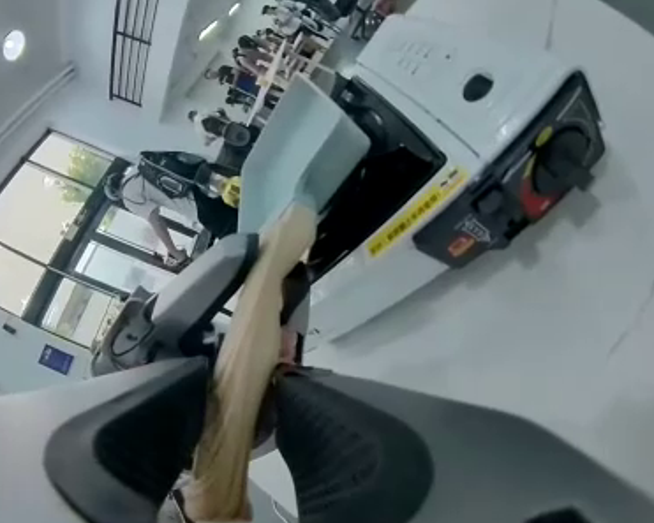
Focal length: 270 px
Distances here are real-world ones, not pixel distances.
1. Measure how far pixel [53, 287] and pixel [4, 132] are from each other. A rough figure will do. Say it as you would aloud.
three hundred centimetres
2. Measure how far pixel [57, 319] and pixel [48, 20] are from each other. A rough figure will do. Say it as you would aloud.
five hundred twenty-six centimetres
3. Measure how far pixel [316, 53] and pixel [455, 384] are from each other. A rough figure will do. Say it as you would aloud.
four hundred fifty-nine centimetres
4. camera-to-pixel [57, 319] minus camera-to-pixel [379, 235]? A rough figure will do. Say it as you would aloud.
two hundred thirty centimetres
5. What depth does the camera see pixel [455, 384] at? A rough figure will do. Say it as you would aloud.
nineteen centimetres
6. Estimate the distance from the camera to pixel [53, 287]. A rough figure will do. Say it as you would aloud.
two hundred fifty-six centimetres
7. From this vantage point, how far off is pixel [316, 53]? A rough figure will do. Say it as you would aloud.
three hundred forty-four centimetres
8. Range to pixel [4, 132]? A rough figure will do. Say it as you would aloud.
one hundred ninety-five centimetres
